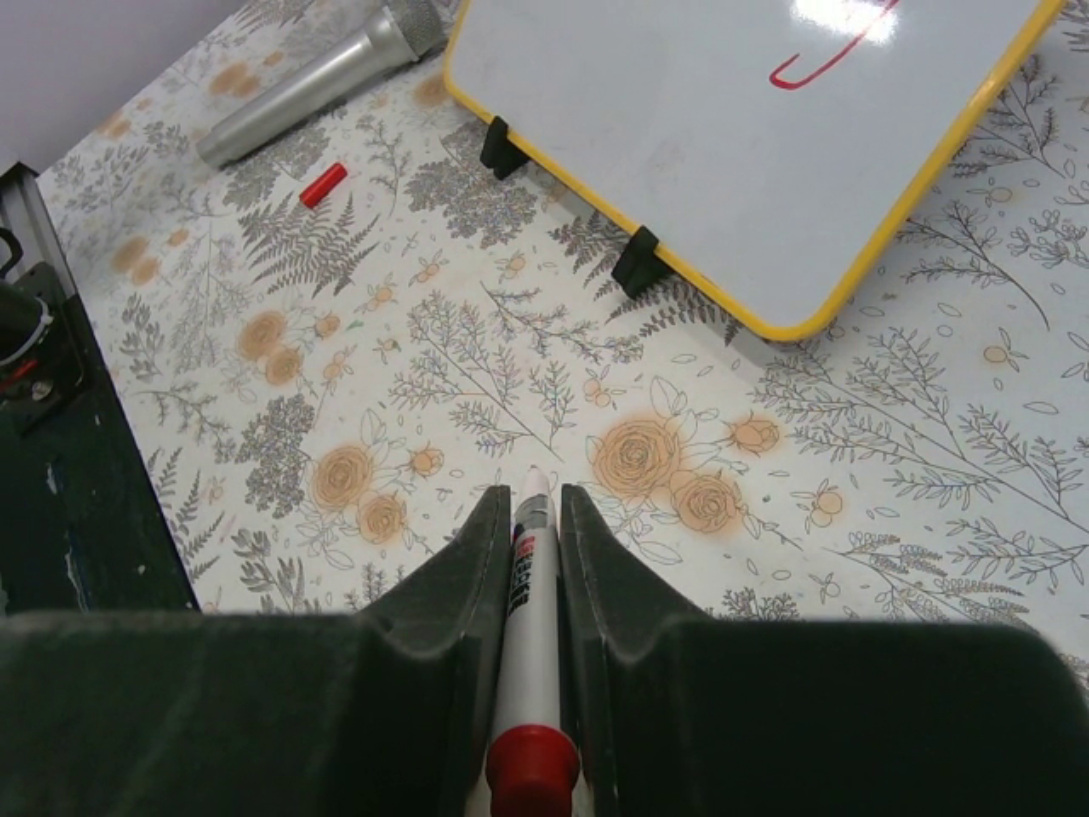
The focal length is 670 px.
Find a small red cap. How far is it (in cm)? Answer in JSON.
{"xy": [312, 196], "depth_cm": 50.6}
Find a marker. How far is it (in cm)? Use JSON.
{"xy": [531, 770], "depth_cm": 7.2}
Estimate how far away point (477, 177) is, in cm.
45.9
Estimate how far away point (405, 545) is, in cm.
34.8
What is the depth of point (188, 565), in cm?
39.3
